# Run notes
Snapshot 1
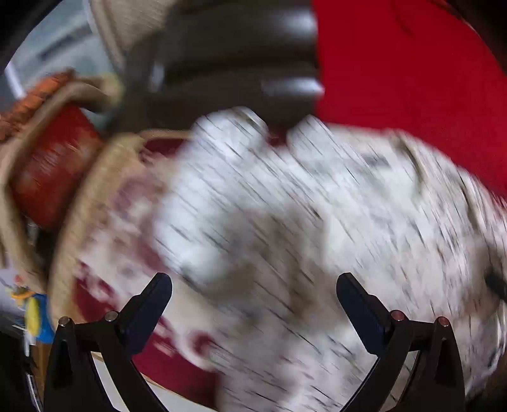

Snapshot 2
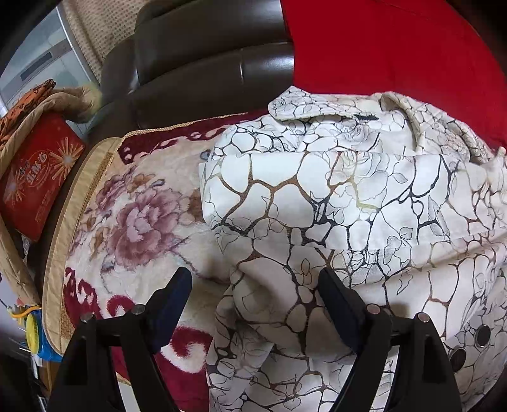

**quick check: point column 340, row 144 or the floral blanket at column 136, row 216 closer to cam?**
point column 340, row 144

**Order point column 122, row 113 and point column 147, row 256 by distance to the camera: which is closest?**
point column 147, row 256

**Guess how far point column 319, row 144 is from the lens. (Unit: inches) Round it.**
about 7 in

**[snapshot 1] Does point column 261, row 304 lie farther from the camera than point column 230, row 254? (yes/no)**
no

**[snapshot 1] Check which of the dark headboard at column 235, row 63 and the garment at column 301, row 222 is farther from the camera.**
the dark headboard

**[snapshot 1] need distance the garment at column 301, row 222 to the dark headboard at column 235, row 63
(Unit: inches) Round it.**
about 17 in

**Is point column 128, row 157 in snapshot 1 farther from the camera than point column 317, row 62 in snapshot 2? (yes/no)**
yes

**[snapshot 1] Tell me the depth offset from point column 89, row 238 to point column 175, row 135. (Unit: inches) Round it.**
about 5 in

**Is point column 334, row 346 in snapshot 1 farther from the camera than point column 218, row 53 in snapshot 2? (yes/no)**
no

